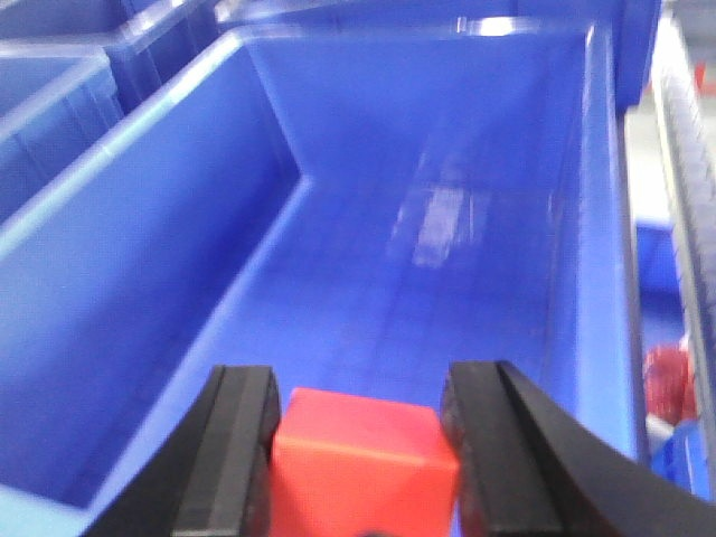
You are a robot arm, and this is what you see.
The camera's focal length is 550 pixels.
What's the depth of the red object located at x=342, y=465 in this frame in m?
0.096 metres
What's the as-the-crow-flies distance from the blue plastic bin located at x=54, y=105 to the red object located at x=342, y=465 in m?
0.537 metres
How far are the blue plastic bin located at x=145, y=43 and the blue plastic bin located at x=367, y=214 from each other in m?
0.314 metres
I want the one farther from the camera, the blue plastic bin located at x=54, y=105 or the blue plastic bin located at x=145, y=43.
The blue plastic bin located at x=145, y=43
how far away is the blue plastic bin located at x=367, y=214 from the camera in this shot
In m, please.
0.588 metres
